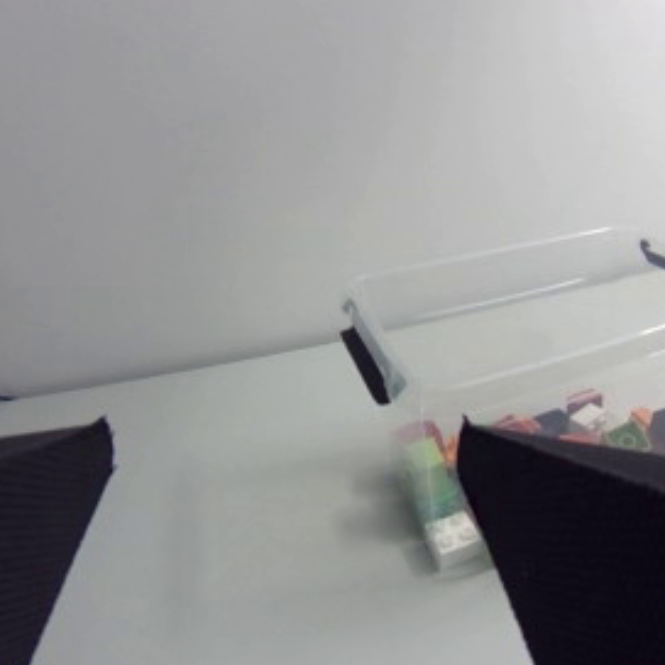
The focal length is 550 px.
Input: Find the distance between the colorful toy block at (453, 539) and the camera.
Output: 34.8 cm.
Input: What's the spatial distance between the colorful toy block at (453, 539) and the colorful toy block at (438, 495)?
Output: 6.4 cm.
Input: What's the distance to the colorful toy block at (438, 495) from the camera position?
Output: 31.4 cm.
